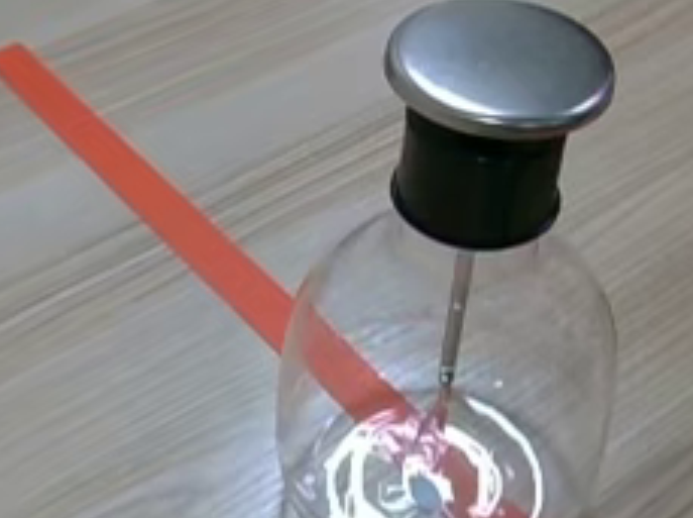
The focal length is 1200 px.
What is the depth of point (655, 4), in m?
0.544
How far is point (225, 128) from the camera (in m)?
0.488
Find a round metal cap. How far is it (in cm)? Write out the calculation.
Location: (485, 68)
Endpoints: (385, 68), (612, 68)
Size in the image = 612 - 385 = 227 px
Physical size ≈ 4.8 cm
Distance from the camera = focal length × physical size / size in the image = 1200 × 4.8 / 227 = 25.4 cm
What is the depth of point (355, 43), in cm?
52.6
